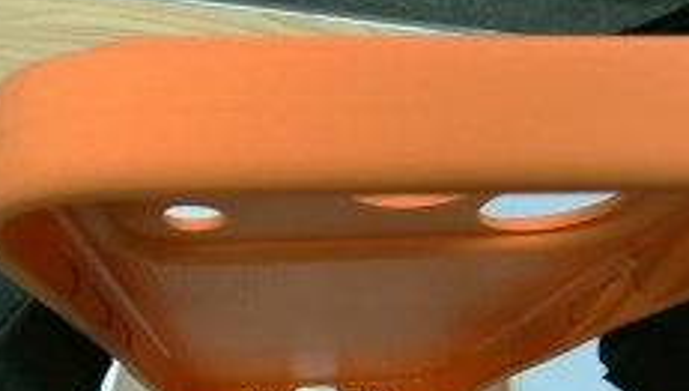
**depth of the phone case at (428,138)
(Unit: cm)**
4.4 cm.

**How far from the camera would you say the point at (496,19) is in cm?**
128.8 cm.

**The point at (627,10) vs the point at (490,79): is the first one farther from the camera?**
Yes.

**what depth is the point at (666,273) at
(Unit: cm)**
7.2 cm.

**Quick one: how much further out is the point at (34,25) than the point at (219,76) in cm?**
30.9 cm.

**Distance of the point at (416,94) from the lens in cm?**
4.5 cm.

**Measure how far the point at (496,19) and the phone case at (428,138) are from each other. (Unit: cm)**
132.1 cm.

